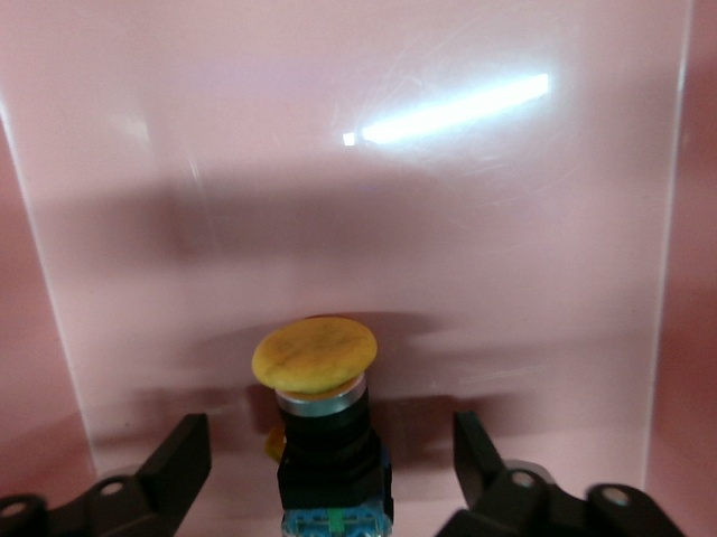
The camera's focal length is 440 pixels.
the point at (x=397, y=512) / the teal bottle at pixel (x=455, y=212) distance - not visible
the point at (x=128, y=38) distance to camera - 0.133 m
Euclidean the point at (x=354, y=482)–the tray floor at pixel (x=335, y=201) - 0.092 m
button position in the image - (x=318, y=387)
the point at (x=221, y=115) distance from viewpoint - 0.137 m
